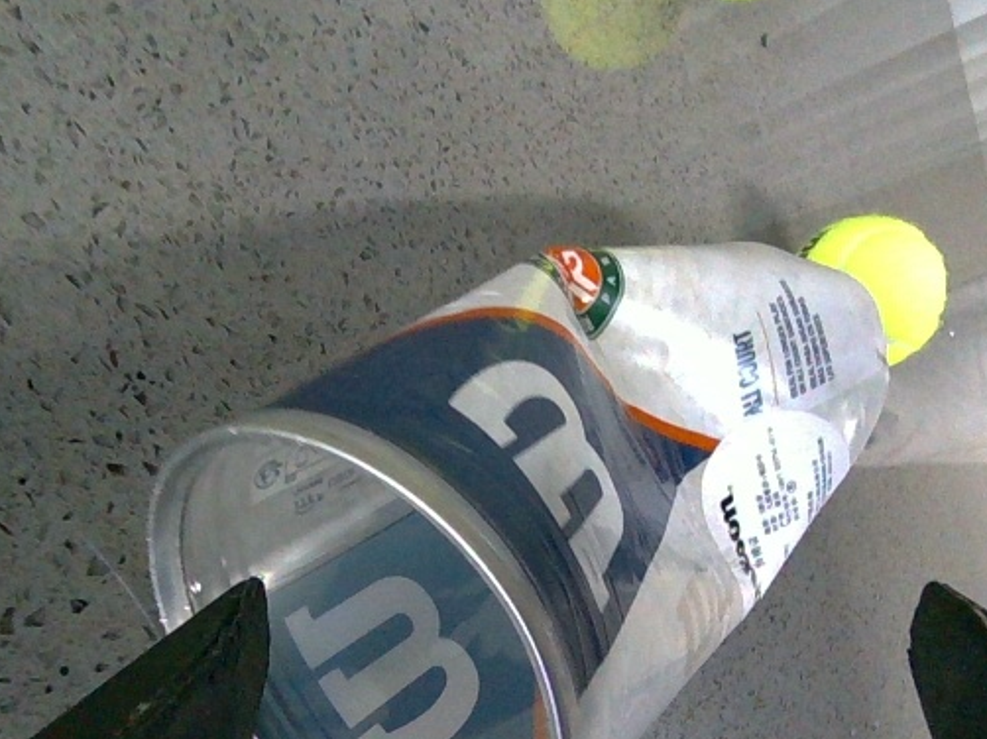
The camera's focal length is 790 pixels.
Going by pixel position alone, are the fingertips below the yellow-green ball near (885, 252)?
yes
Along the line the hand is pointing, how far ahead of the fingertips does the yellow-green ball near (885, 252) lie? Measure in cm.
24.4 cm
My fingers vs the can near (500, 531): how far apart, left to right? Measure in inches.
left 0.4 in
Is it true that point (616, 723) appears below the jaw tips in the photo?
yes
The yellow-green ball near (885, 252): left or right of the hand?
right
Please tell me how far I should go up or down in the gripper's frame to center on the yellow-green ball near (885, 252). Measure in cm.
down 2.2 cm
